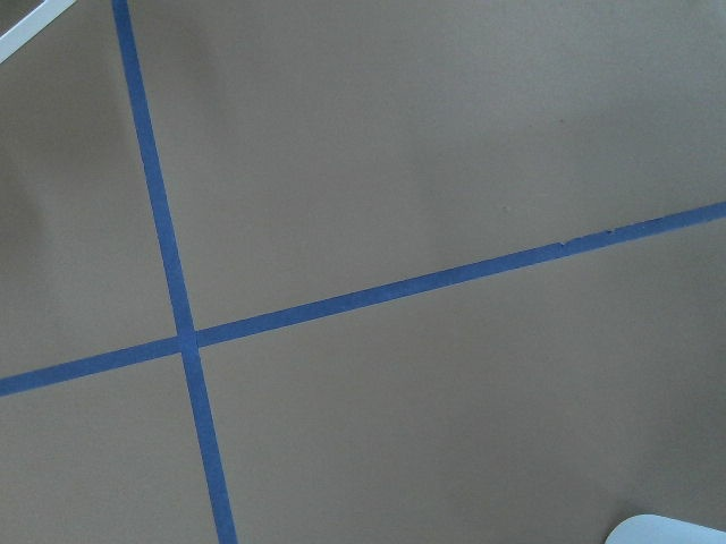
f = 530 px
The distance from the camera to pixel (699, 85) is 35 centimeters.
Along the camera's viewing axis, pixel (188, 111) is 33 centimeters out.
Pixel (646, 460) is at a depth of 31 centimeters.
Pixel (169, 40) sits 34 centimeters from the camera.
From the viewpoint of this photo, pixel (555, 231) is 33 centimeters away.
